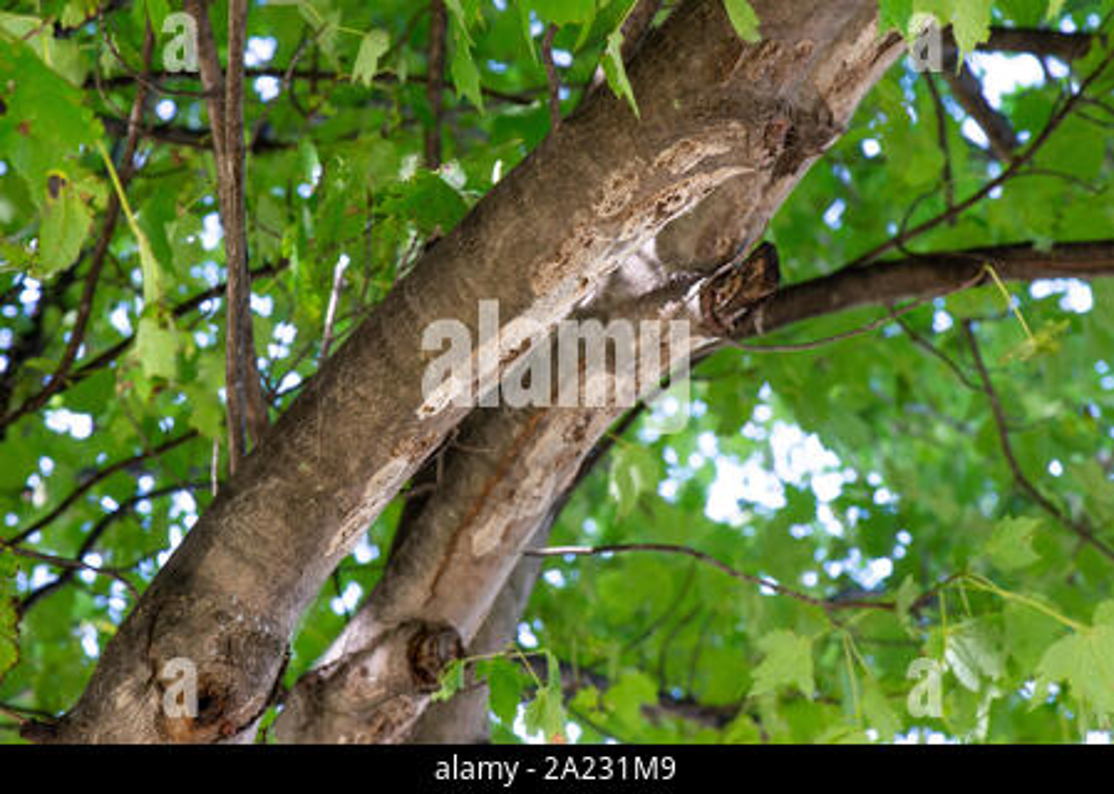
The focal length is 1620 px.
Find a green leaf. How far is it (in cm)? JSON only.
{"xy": [465, 68], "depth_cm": 125.3}
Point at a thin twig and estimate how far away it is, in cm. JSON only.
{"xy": [713, 564], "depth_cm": 151.4}
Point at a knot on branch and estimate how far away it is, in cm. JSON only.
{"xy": [738, 289], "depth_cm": 129.3}
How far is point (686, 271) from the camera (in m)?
1.326
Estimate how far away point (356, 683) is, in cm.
147.8
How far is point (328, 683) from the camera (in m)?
1.492
